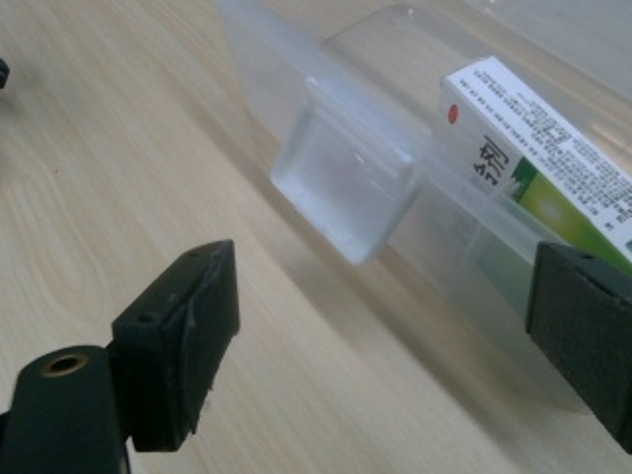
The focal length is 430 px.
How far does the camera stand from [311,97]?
0.183m

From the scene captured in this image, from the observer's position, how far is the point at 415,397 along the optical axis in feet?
0.681

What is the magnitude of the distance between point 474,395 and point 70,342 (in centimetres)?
21.3

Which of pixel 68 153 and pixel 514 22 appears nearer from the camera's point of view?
pixel 68 153

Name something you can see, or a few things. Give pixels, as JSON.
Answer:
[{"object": "clear latch", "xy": [340, 182]}]

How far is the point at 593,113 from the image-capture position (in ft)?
0.945

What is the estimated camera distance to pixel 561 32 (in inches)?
12.93

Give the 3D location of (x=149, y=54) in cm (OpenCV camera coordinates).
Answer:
(-13.2, -14.5, 34.8)

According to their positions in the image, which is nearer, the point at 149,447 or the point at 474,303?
the point at 149,447

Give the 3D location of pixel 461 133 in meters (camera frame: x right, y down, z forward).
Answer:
(0.064, -0.046, 0.186)

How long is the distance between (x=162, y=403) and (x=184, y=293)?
0.72 inches

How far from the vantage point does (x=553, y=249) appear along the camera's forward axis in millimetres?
88

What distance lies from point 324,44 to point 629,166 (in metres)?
0.236

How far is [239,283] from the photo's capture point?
0.245 m

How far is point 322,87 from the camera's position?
0.176 m

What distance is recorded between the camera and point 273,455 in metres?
0.201

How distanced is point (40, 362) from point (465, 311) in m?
0.196

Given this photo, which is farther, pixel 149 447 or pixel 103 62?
pixel 103 62
